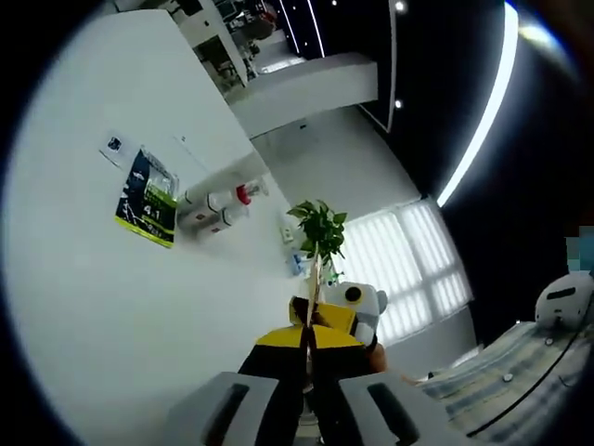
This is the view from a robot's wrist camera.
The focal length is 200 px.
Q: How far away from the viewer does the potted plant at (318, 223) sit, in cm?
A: 103.5cm
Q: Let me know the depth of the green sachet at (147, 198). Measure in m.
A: 0.230m
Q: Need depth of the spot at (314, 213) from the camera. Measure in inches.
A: 44.1in
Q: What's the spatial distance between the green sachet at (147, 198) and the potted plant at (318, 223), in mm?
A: 866mm
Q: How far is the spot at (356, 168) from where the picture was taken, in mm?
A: 2827mm
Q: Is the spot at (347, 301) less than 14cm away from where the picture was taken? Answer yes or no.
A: no
